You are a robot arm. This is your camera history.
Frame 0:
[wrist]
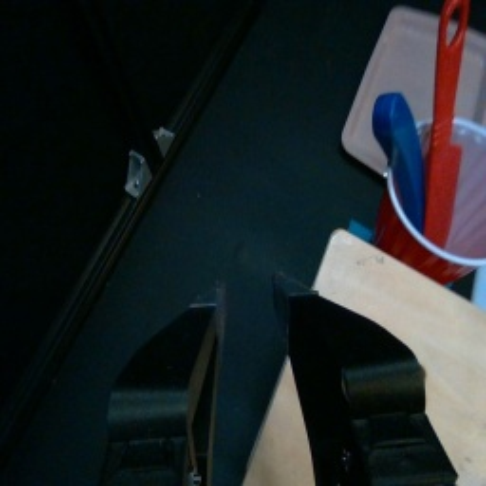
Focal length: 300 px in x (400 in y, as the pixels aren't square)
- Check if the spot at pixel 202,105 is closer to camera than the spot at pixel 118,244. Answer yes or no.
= no
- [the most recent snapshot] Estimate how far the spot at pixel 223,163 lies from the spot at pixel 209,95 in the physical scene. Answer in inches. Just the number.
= 3.3
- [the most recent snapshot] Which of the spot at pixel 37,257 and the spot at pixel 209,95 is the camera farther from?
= spot at pixel 209,95
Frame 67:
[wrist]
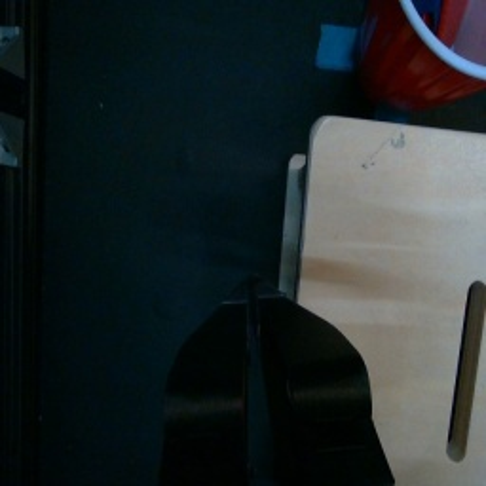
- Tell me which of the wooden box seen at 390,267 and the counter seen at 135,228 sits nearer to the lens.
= wooden box
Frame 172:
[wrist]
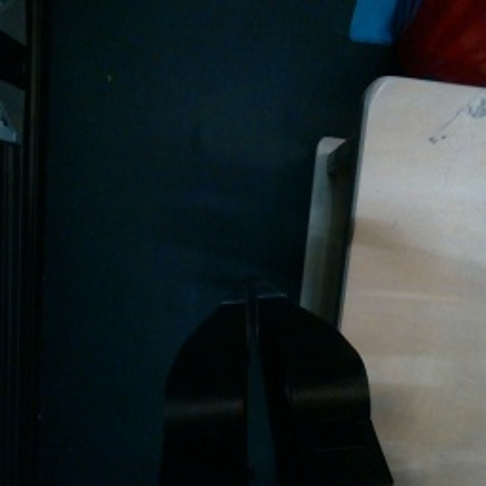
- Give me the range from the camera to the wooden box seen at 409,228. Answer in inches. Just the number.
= 4.4
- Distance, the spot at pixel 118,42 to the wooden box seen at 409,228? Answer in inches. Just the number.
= 8.5
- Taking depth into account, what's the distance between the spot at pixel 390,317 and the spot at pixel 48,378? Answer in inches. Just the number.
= 10.5
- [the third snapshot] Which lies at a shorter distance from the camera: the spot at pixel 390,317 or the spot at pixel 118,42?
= spot at pixel 390,317
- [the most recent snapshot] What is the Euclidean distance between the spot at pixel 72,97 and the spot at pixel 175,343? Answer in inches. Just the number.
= 6.4
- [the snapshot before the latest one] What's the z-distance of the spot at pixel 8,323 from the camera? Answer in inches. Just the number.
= 9.7
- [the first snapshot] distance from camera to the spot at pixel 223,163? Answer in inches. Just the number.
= 14.5
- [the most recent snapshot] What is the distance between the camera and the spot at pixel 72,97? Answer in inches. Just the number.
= 8.8
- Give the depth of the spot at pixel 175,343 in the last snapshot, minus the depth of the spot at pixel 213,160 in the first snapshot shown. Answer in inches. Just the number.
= -5.3
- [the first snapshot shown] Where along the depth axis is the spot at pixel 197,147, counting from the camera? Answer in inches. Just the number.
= 14.9
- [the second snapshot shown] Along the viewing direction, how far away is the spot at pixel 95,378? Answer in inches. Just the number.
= 10.4
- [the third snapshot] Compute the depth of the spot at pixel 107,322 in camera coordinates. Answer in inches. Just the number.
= 9.4
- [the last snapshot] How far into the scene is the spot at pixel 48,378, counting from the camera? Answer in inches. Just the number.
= 9.8
